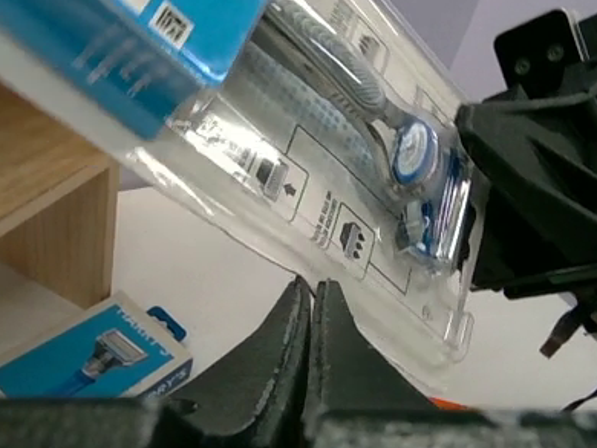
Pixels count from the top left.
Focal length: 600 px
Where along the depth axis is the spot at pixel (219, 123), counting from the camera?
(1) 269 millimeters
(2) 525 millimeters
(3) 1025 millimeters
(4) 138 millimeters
(4)
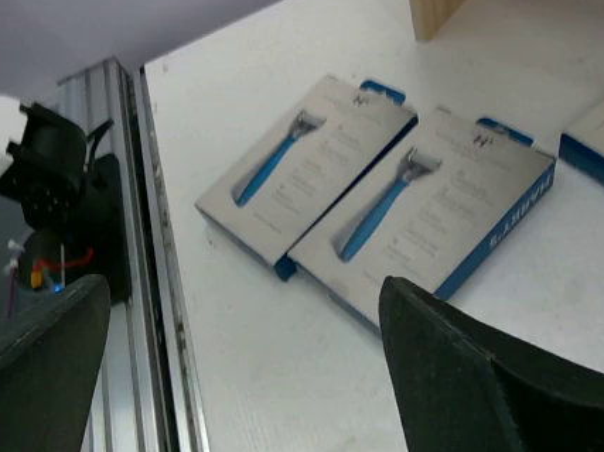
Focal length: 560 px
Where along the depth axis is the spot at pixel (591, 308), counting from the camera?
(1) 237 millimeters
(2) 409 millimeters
(2)
